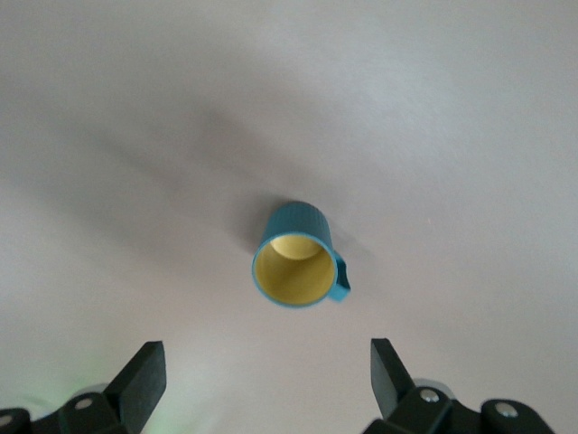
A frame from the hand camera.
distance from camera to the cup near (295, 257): 42.0 cm
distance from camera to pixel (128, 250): 44.0 cm
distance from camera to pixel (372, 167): 38.1 cm
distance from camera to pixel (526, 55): 33.1 cm
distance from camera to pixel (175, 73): 35.9 cm
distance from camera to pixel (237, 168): 39.2 cm
